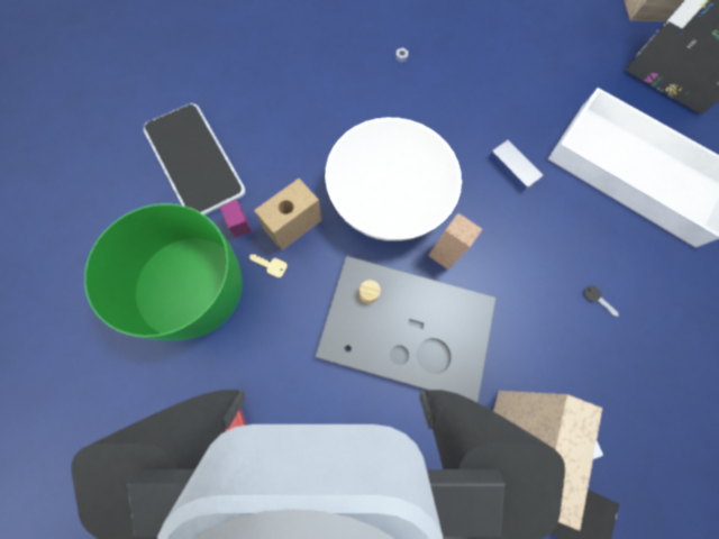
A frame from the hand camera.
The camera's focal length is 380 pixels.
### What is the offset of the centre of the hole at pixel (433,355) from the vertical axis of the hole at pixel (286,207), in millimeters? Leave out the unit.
233

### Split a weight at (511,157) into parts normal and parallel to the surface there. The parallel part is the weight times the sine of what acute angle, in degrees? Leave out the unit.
1

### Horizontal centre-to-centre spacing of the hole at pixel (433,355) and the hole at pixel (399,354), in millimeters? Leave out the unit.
39

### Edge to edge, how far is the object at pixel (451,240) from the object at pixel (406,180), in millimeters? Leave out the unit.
8

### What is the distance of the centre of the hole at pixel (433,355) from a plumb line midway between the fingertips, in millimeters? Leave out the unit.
112

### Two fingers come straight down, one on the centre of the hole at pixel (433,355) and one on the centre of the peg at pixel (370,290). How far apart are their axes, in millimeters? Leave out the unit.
103

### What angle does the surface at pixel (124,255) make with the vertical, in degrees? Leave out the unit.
5

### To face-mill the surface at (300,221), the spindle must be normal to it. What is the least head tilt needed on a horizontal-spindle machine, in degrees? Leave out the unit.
0

